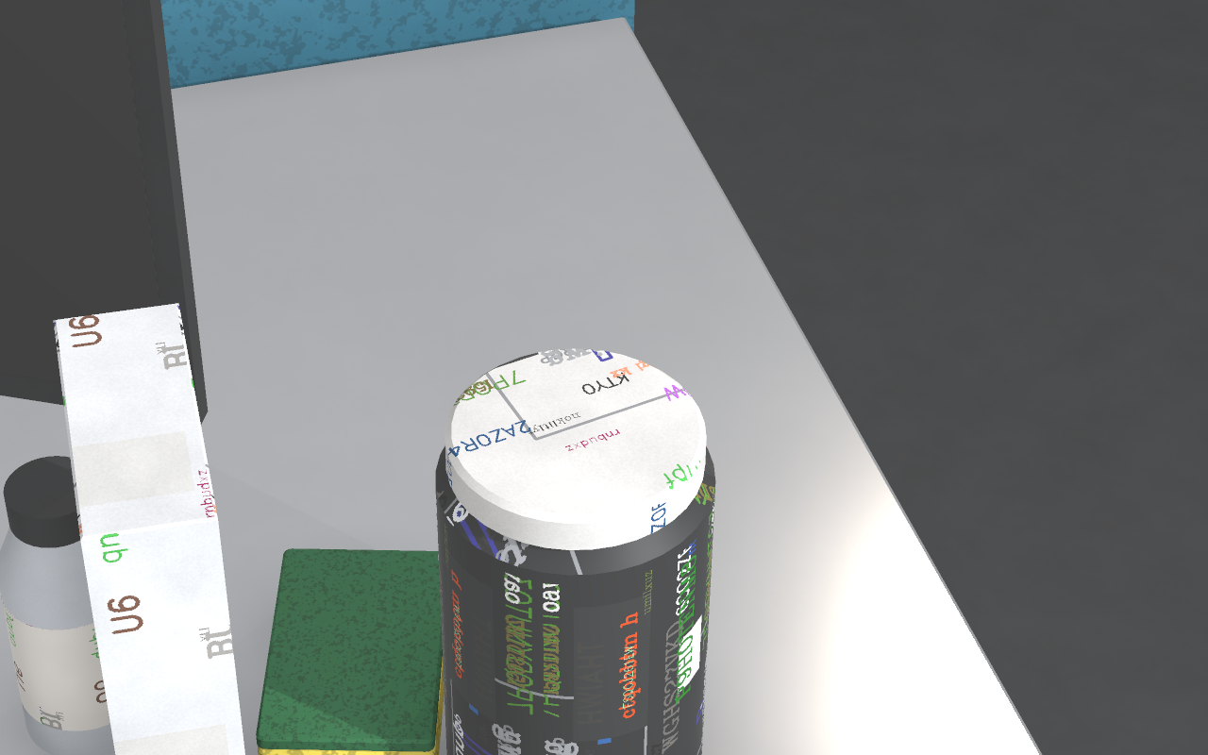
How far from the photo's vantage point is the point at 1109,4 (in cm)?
297.8

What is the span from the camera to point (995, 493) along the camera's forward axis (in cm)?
236.8

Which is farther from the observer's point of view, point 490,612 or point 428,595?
point 428,595

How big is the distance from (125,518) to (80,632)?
17.1cm

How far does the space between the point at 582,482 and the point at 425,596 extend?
158 mm

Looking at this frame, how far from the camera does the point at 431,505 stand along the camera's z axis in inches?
40.08

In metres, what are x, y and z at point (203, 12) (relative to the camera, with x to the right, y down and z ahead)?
(-0.184, -0.168, 1.229)

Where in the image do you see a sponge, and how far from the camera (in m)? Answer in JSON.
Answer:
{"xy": [354, 655], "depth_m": 0.922}

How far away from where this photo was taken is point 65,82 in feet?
2.689

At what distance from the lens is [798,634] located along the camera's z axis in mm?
968

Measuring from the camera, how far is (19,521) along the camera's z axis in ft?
2.817

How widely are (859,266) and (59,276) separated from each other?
5.888ft

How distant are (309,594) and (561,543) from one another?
175 millimetres

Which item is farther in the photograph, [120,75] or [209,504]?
[120,75]

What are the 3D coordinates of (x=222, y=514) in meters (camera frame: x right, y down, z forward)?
(-0.145, 0.052, 1.013)

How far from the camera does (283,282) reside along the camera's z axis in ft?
3.677

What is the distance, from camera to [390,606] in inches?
37.01

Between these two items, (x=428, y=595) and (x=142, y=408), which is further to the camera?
(x=428, y=595)
